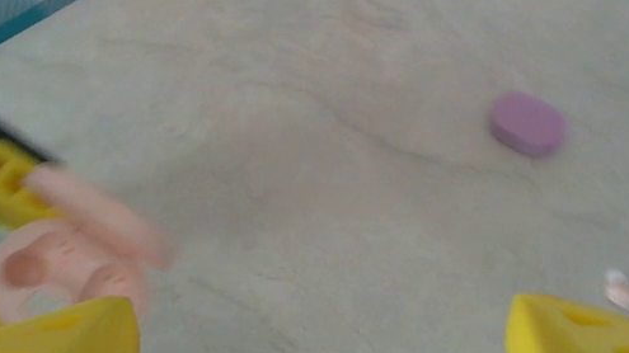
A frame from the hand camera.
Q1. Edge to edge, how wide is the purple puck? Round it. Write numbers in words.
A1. Six centimetres.

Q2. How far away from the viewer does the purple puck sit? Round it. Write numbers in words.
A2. Forty centimetres.

